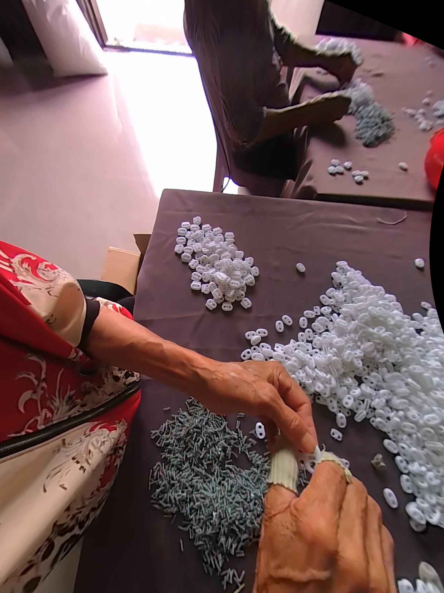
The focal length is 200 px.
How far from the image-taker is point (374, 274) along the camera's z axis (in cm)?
45.2

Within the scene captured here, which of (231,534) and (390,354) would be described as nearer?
(231,534)

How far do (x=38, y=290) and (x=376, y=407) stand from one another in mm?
515

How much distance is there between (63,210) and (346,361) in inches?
64.92

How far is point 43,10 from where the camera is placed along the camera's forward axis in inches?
47.15

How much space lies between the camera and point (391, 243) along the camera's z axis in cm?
46.8

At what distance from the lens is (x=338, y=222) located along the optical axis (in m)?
0.483

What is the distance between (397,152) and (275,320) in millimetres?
612

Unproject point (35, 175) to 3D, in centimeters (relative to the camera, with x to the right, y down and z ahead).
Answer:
(-114.7, -74.4, 119.9)

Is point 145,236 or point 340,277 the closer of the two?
point 340,277

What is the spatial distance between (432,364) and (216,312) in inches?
16.08

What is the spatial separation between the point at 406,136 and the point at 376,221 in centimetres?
33.3

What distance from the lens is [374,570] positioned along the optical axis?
11.8cm

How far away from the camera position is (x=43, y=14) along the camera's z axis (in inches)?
47.01

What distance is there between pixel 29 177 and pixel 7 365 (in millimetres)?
1624

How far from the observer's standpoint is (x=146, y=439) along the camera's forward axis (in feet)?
1.047

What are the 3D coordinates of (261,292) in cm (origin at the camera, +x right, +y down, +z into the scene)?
(8.4, -1.0, 42.1)

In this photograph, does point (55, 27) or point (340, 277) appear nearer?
point (340, 277)

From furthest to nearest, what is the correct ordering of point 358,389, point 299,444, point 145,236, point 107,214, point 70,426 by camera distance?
point 107,214, point 145,236, point 358,389, point 70,426, point 299,444

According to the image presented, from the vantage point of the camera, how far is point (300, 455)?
0.173 metres

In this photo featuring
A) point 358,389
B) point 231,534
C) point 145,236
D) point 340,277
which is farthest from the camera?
point 145,236

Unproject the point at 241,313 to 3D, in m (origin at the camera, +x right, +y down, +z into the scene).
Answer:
(0.039, 0.034, 0.401)

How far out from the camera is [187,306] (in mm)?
401
